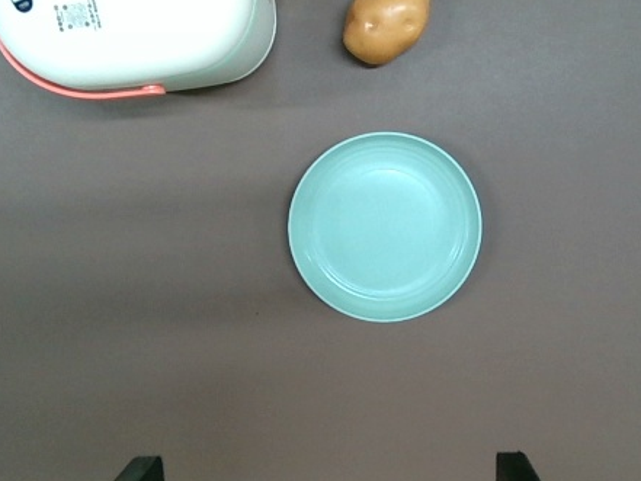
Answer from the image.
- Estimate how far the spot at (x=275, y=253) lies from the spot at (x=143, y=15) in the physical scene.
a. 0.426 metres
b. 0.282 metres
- b.
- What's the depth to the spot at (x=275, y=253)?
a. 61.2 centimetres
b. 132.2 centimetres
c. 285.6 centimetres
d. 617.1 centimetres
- a.
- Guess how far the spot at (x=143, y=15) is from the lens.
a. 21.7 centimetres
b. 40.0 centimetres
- b.
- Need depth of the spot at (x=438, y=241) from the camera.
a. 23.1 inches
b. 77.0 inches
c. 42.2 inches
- a.
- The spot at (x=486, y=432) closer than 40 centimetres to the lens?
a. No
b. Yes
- a.
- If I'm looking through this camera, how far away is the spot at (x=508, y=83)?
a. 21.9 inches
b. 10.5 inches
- a.
